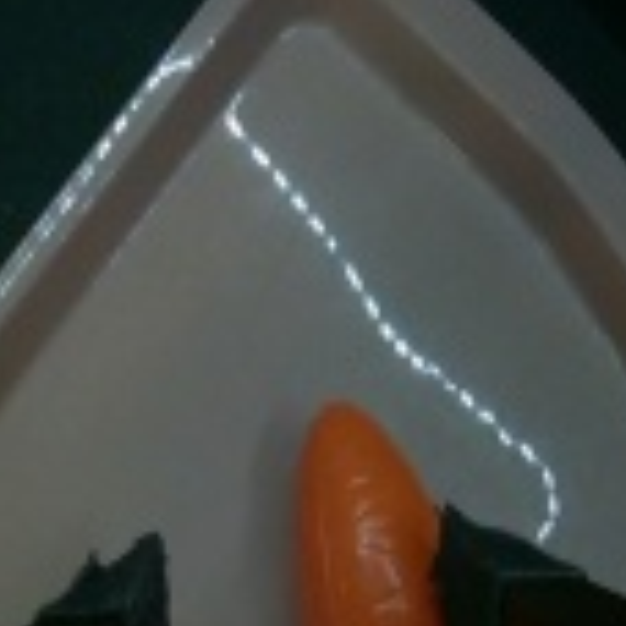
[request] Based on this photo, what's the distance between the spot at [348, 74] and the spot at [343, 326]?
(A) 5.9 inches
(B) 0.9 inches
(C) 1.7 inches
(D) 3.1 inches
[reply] (C) 1.7 inches
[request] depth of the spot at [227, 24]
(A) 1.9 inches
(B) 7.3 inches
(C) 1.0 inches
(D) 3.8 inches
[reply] (B) 7.3 inches
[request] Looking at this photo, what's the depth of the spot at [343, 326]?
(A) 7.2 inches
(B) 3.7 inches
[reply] (A) 7.2 inches
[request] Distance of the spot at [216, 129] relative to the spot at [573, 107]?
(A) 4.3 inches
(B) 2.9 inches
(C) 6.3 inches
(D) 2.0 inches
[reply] (B) 2.9 inches
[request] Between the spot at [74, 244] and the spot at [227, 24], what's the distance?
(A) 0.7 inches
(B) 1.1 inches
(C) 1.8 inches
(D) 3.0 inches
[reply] (C) 1.8 inches
